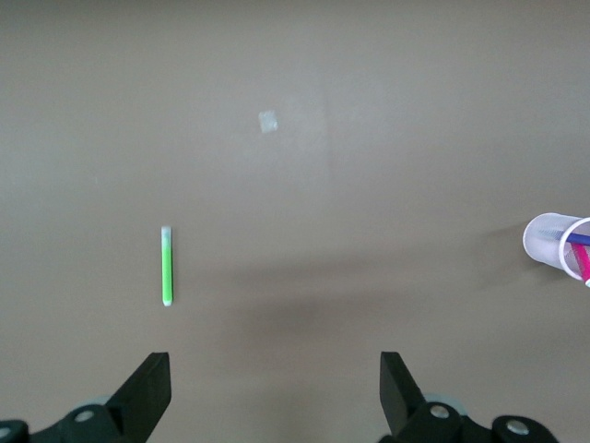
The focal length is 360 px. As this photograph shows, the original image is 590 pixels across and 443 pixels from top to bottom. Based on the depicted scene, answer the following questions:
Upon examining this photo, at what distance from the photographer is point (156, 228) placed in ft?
1.961

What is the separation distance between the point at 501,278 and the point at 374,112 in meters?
0.343

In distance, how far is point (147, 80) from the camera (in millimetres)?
560

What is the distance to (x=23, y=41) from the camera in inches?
21.98

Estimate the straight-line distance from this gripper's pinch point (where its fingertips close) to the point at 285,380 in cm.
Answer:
51.5

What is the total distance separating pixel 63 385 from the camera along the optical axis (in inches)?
25.67

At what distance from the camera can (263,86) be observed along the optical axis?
0.555m

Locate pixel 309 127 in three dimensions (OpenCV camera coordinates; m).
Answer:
(0.018, -0.153, 0.562)

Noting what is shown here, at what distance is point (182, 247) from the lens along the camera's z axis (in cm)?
60.1

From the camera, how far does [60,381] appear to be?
2.135 feet

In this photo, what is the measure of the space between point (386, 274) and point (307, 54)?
0.371 metres

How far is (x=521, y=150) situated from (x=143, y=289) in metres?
0.660

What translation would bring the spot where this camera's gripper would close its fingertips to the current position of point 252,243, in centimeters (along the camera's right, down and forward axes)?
(-6.6, -3.3, 43.1)

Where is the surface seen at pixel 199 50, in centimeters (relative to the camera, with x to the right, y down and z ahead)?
(-15.2, -27.1, 55.0)

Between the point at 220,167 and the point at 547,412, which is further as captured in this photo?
the point at 547,412

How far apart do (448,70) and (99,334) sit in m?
0.732

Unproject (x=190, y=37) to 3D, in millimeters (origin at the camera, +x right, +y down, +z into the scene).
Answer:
(-166, -290, 548)

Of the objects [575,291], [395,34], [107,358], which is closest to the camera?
[395,34]

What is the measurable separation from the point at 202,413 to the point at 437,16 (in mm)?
770

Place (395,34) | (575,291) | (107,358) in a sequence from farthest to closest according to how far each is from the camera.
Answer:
(107,358) > (575,291) > (395,34)

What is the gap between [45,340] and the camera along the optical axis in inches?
25.16

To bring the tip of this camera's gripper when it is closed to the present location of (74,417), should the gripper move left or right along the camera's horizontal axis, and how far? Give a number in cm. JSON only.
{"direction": "left", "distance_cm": 5.4}

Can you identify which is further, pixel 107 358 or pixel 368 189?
pixel 107 358

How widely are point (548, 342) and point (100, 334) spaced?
2.563 feet

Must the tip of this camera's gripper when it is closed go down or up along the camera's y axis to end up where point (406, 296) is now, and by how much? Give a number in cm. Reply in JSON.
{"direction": "down", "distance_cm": 5.7}

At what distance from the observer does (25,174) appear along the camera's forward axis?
0.593 meters
